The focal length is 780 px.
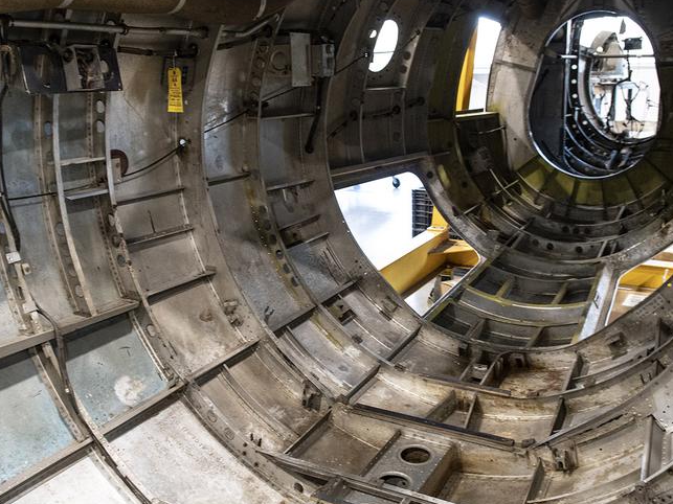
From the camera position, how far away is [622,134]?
11.8m

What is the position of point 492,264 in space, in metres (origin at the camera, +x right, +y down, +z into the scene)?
(1.71, 0.13, 8.49)

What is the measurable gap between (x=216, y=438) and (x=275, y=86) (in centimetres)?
270

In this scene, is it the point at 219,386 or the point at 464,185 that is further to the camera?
the point at 464,185

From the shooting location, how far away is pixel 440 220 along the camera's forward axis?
42.9ft

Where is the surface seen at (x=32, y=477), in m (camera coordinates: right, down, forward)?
(-1.55, 1.15, 4.00)

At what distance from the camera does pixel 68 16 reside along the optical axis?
399 cm

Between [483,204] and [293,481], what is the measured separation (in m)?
5.32

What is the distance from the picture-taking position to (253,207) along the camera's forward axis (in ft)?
19.7

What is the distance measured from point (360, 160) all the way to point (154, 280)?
300 cm

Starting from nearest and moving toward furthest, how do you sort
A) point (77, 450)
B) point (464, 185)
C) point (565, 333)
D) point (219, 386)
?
point (77, 450)
point (219, 386)
point (565, 333)
point (464, 185)

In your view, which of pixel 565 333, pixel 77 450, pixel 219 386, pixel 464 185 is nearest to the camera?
pixel 77 450

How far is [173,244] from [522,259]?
15.0ft

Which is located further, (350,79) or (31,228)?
(350,79)

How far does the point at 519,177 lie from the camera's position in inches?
393

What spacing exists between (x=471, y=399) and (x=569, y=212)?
450 centimetres

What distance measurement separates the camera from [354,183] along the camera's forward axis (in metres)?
7.37

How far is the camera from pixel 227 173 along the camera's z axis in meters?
5.83

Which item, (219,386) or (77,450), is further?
(219,386)

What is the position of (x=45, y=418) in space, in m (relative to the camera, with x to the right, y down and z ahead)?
(-1.57, 0.90, 4.22)

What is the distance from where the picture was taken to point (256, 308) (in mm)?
5625

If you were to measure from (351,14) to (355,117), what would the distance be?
1.33m

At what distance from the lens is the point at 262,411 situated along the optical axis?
527 centimetres
